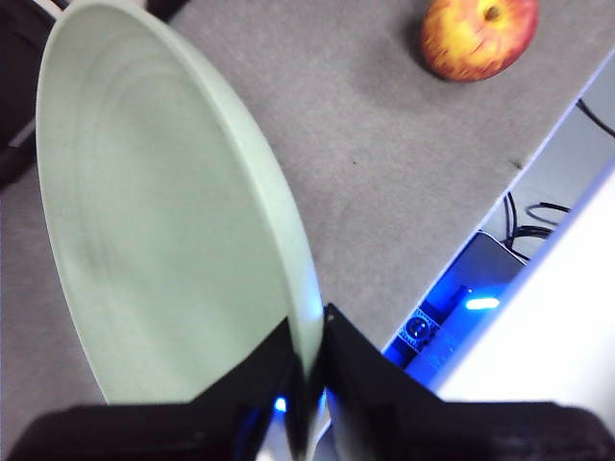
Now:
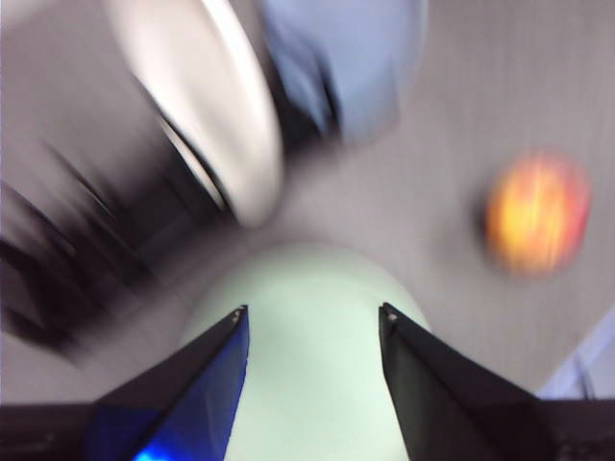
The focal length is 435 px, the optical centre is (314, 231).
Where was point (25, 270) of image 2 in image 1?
out of view
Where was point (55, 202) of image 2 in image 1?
out of view
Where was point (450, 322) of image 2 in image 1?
[395, 181]
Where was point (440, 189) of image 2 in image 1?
[375, 33]
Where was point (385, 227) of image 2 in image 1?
[319, 85]
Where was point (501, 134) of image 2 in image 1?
out of view
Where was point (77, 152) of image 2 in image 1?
out of view
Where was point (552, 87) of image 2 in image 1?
out of view
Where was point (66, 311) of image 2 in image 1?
out of view
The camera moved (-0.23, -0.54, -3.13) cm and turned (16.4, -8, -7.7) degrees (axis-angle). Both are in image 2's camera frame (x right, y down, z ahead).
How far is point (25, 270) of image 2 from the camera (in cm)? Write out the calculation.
Match in image 1: out of view, so can't triangulate
Depth ≈ 37.8 cm
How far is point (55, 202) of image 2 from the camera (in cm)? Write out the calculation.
Match in image 1: out of view, so can't triangulate
Depth ≈ 42.4 cm
